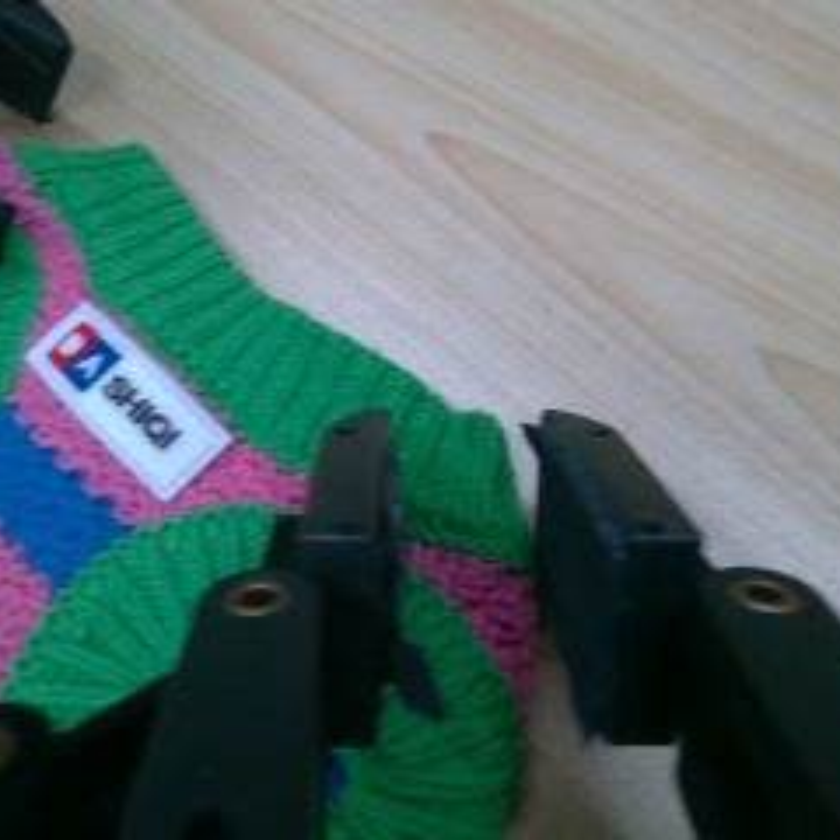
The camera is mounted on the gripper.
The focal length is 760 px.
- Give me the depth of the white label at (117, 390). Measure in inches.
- Its depth is about 4.2 inches.
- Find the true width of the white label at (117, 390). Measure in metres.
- I'd say 0.013 metres.
